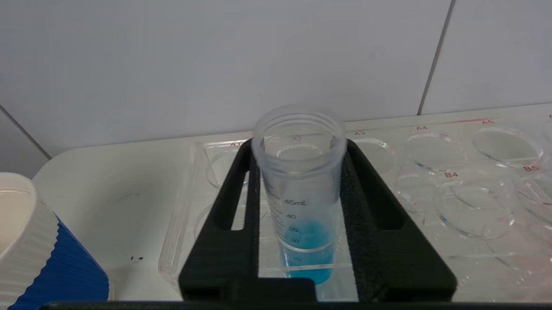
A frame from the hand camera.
Prompt: Which is nearer to the camera, would you say: the point at x=342, y=91 or the point at x=455, y=186?
Response: the point at x=455, y=186

Prompt: So how far away from us is the point at x=72, y=30 in this picture? Use meters. Roughly is fine.
Response: 0.23 m

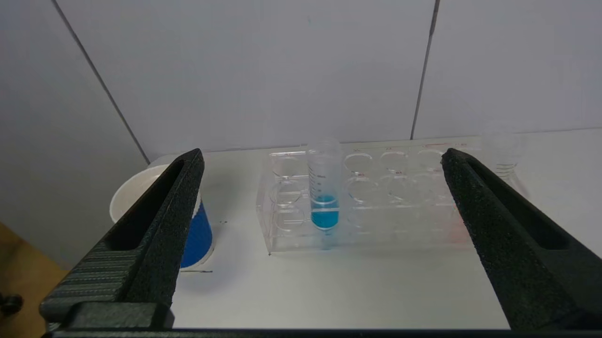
Prompt: So how far away from us is the point at x=134, y=34 in this picture? Use meters. Roughly is fine.
Response: 0.36 m

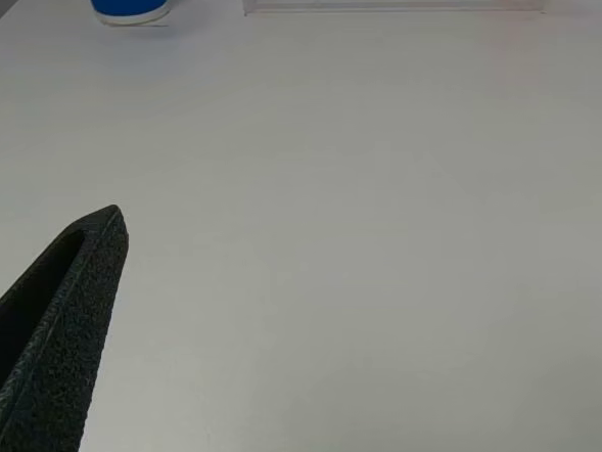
Prompt: So how far away from us is the point at x=571, y=230 in this picture? Use meters. Roughly is fine.
Response: 0.32 m

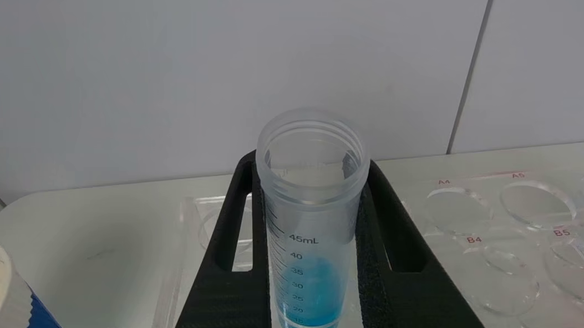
Prompt: So how far away from us is the point at x=94, y=311 in this picture? Use meters. Roughly is fine.
Response: 0.24 m

